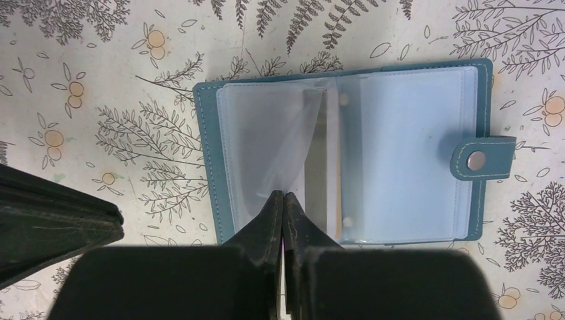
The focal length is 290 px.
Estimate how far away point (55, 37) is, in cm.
17.2
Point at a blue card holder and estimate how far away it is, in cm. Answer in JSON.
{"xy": [422, 156], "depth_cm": 15.7}
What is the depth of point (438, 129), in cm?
15.5
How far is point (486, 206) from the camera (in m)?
0.169
